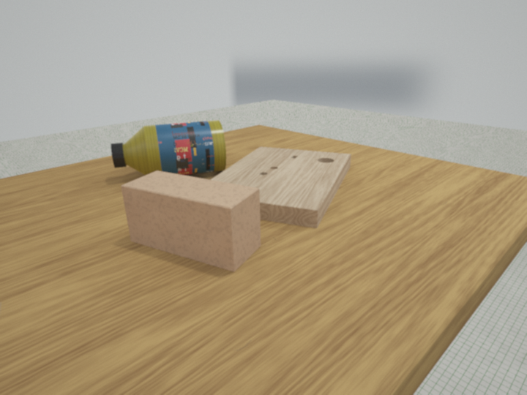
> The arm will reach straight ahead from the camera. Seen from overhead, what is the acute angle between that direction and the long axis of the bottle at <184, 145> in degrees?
73
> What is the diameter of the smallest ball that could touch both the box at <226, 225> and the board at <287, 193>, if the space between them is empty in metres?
0.037
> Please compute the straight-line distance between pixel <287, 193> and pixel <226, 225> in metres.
0.119
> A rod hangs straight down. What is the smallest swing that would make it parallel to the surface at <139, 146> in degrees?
25
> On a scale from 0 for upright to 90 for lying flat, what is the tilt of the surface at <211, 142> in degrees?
24
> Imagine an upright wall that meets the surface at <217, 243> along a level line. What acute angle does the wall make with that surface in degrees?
0
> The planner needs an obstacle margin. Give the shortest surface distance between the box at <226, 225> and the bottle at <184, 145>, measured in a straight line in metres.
0.106
